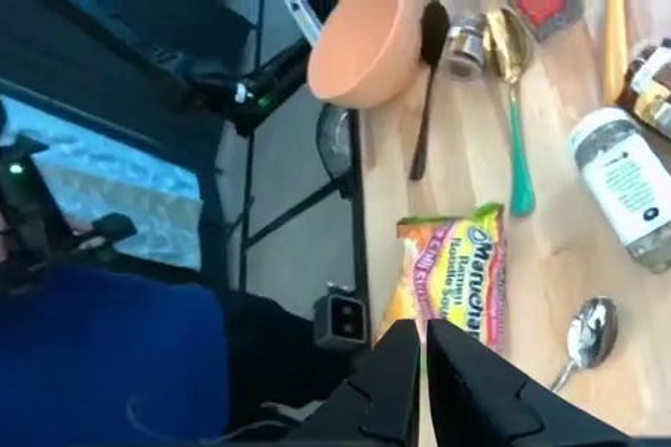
**Moving forward 100 mm along where it's aimed, does the hand stay short of the jar at (658,224)? (yes/no)**
Yes

**How much left-right adjustment before the fingers are lined up with the jar at (658,224), in millimetres? Roughly is fine. Tell me briefly.**
The TCP must translate sideways to align with the jar at (658,224), by 150 mm right.

